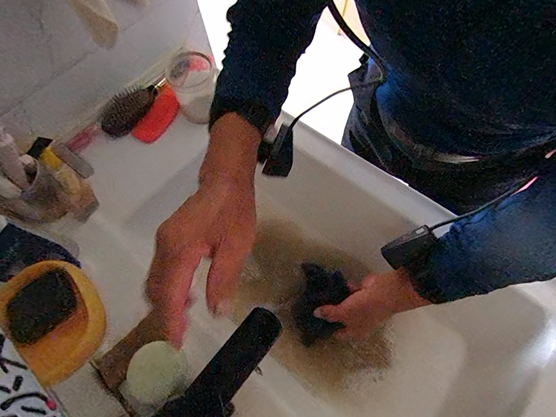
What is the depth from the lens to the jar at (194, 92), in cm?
52.3
